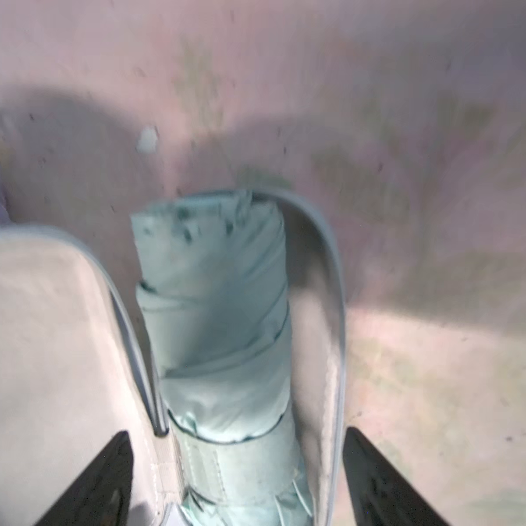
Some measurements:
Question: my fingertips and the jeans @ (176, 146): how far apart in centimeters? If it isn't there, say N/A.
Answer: N/A

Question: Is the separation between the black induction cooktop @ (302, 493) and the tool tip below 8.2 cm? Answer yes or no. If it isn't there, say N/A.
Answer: N/A

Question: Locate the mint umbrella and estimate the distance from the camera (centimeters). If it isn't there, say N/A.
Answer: (215, 309), 9.7 cm

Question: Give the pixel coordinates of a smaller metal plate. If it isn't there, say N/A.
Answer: N/A

